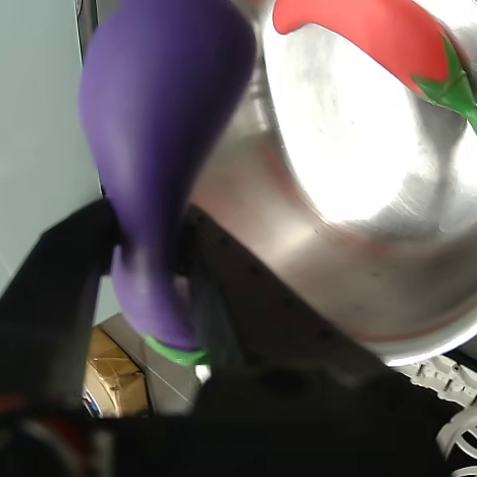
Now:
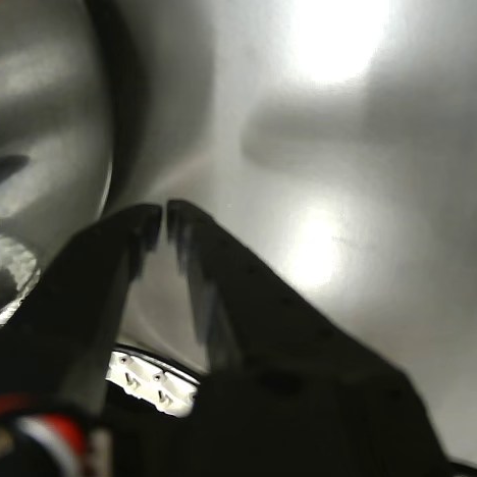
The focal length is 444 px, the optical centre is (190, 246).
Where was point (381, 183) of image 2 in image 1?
out of view
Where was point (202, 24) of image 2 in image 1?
out of view
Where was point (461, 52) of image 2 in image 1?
out of view
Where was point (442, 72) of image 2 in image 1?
out of view
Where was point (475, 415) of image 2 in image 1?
out of view
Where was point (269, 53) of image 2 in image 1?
out of view
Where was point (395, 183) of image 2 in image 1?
out of view
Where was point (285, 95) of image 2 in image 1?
out of view
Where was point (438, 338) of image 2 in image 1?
out of view
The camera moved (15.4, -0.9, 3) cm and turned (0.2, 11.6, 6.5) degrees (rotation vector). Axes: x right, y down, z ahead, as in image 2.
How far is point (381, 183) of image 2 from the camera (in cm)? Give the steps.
Match in image 1: out of view, so can't triangulate
Depth by eye ≈ 12.3 cm
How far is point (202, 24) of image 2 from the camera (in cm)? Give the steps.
Match in image 1: out of view, so can't triangulate
Depth by eye ≈ 12.8 cm
